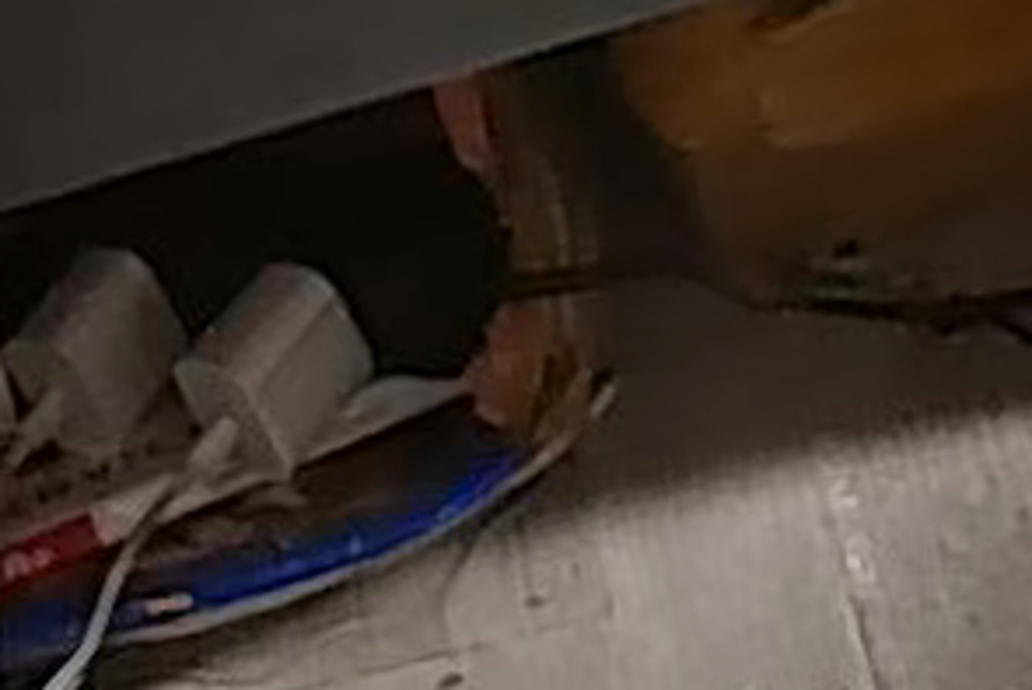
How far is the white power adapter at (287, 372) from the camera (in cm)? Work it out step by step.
Edges: (343, 299), (201, 443)
Real size ≈ 5.5 cm
Apparent size = √((343 - 201)² + (443 - 299)²) = 202 px
Focal length ≈ 2470 px
Distance = focal length · real size / apparent size = 2470 · 5.5 / 202 = 67.3 cm
